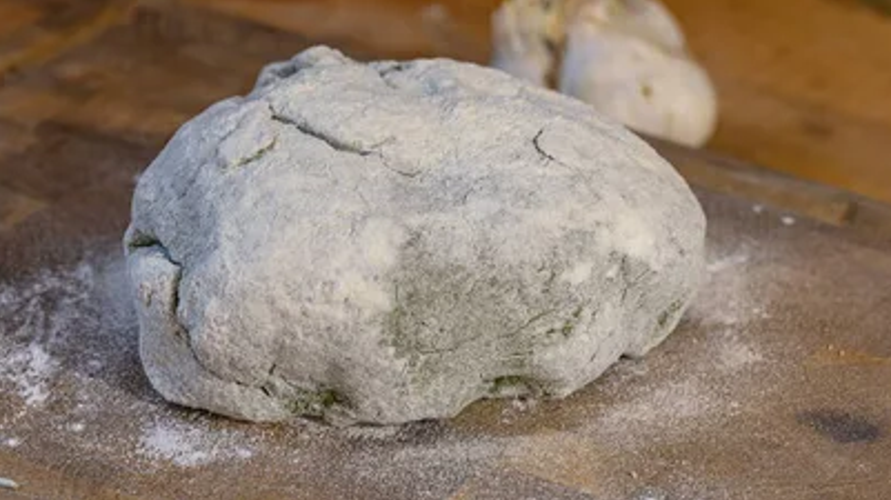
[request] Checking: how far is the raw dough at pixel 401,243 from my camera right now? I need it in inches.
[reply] I'd estimate 35.0 inches.
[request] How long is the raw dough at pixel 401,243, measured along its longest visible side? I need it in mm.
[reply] I'd put the raw dough at pixel 401,243 at 151 millimetres.
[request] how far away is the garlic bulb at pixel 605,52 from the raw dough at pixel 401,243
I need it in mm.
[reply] It comes to 200 millimetres.
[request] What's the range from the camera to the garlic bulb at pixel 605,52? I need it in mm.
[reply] Close to 1070 millimetres.
